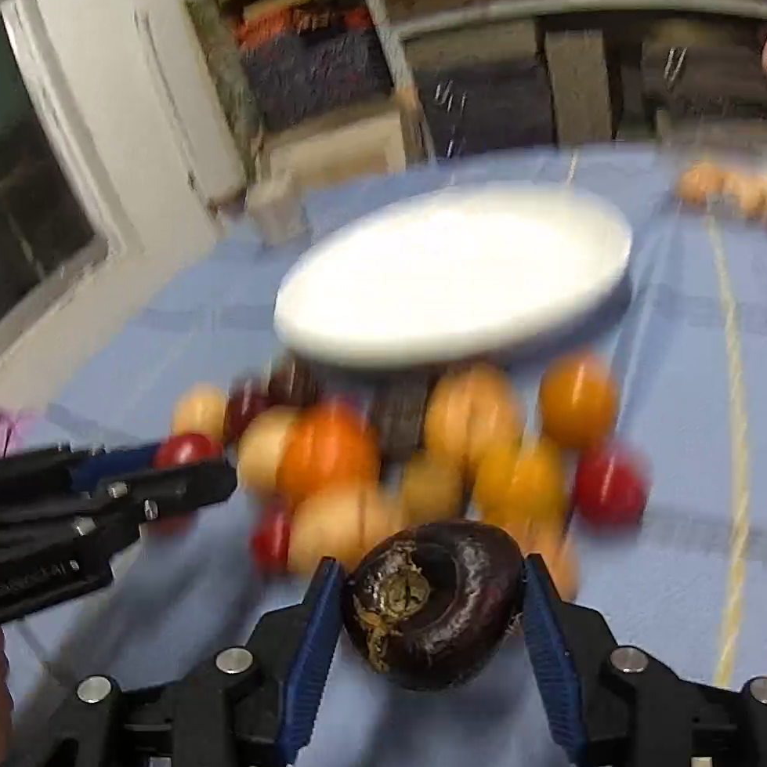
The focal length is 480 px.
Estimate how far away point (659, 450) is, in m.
0.205
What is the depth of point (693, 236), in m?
0.332
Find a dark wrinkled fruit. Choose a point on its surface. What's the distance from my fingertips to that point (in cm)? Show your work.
Where the fingertips would meet: pixel (432, 582), depth ≈ 12.9 cm
Dark wrinkled fruit: pixel (433, 605), depth ≈ 10.6 cm
Ahead = object depth − fingertip depth = 10.6 − 12.9 = -2.3 cm
Right of the fingertips ≈ 0.0 cm
Down from the fingertips ≈ -0.1 cm
Total distance = √(ahead² + right² + down²) = √((-2.3)² + 0.0² + (-0.1)²) = 2.3 cm
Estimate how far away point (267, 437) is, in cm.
23.7
